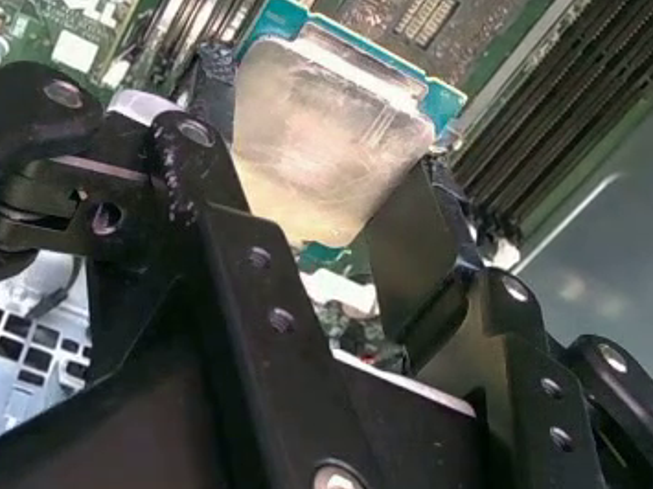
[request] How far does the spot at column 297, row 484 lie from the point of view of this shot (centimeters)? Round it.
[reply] 6
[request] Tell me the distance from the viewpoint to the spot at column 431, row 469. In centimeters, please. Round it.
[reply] 8
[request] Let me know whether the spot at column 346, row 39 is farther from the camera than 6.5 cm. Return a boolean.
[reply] True
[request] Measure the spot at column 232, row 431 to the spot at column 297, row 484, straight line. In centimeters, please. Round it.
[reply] 1
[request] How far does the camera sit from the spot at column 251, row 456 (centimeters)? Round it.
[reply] 7
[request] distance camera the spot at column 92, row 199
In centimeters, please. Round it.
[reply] 10
